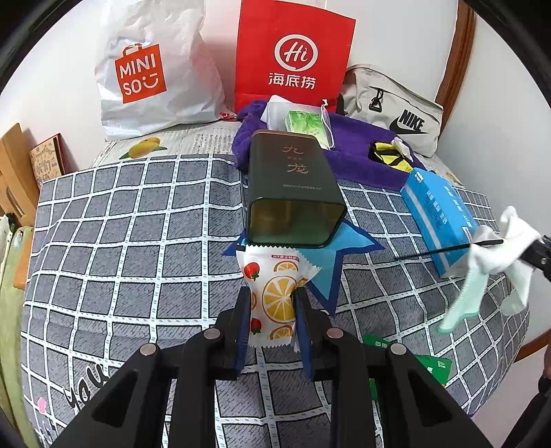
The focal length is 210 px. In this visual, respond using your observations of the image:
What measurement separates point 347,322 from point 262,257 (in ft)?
0.313

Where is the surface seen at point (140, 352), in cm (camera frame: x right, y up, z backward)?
(-5.0, -4.3, -6.1)

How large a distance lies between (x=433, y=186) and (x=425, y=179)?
1.6cm

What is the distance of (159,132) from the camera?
0.321 meters

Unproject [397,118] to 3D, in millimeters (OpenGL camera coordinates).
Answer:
(300, 290, -377)

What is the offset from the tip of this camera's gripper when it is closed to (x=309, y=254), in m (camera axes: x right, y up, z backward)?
(0.036, 0.021, -0.069)

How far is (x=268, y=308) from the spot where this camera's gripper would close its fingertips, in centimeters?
2.0

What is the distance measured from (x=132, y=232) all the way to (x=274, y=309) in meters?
0.169

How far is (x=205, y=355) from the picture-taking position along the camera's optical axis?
65mm

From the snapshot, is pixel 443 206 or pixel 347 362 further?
pixel 443 206

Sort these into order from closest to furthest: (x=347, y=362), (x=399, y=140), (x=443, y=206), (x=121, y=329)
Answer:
(x=347, y=362) < (x=121, y=329) < (x=443, y=206) < (x=399, y=140)

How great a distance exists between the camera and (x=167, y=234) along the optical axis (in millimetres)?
189

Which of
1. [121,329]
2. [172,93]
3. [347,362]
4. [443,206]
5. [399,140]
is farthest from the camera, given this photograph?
[399,140]

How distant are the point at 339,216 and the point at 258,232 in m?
0.071

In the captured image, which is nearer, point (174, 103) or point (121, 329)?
point (121, 329)

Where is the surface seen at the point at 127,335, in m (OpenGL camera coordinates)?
(-0.114, -0.075, -0.126)

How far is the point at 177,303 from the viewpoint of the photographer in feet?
0.497

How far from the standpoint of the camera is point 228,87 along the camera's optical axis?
0.361 m

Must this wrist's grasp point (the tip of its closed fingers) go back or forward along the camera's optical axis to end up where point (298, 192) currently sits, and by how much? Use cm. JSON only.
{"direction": "forward", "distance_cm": 2.7}

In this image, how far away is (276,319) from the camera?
0.110 meters

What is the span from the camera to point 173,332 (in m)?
0.136

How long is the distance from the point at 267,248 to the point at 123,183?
0.213 m

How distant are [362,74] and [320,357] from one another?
21.64 inches

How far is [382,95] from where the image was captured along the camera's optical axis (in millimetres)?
358

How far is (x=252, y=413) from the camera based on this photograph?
0.107 metres

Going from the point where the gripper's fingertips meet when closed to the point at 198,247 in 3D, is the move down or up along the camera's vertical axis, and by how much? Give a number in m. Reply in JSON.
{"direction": "up", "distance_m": 0.027}

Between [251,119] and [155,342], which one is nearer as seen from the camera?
[155,342]
